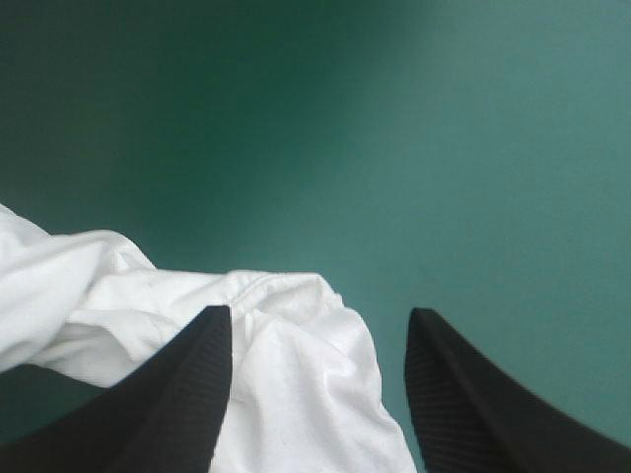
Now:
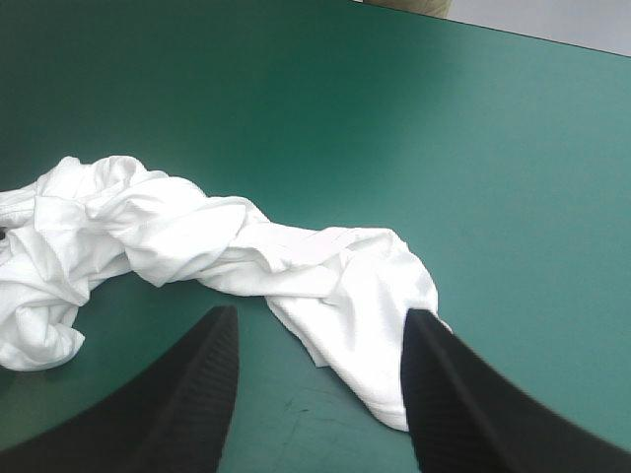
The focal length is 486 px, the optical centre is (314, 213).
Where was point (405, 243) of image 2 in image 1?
[339, 296]
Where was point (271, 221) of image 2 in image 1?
[150, 264]
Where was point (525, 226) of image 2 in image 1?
[501, 263]
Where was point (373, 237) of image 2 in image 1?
[293, 288]
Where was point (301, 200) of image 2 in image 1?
[194, 231]
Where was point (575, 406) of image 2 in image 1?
out of view
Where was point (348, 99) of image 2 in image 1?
[266, 78]
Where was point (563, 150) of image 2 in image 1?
[549, 151]
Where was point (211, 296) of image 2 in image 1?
[53, 389]
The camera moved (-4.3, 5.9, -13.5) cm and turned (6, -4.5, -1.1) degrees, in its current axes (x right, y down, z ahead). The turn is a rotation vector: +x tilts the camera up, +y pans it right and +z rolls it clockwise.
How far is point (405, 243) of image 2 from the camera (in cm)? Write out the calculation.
Match in image 1: (339, 296)
Lens distortion: small
Without the rotation = (339, 296) rotated by (-6, 4.5, 1.1) degrees = (376, 351)
Parallax in y = 351 - 243 = 108 px
Pixels from centre = 351 - 213 = 138 px
Depth = (focal length · move down - pixels from centre · move ahead) / parallax = (486 · 5.9 - 138 · (-13.5)) / 108 = (2867.4 - (-1863)) / 108 = 4730.4 / 108 = 43.8 cm
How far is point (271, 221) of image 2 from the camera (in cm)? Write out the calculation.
Match in image 1: (150, 264)
Lens distortion: small
Without the rotation = (150, 264) rotated by (-6, 4.5, 1.1) degrees = (188, 312)
Parallax in y = 312 - 221 = 91 px
Pixels from centre = 312 - 213 = 99 px
Depth = (focal length · move down - pixels from centre · move ahead) / parallax = (486 · 5.9 - 99 · (-13.5)) / 91 = (2867.4 - (-1336.5)) / 91 = 4203.9 / 91 = 46.2 cm
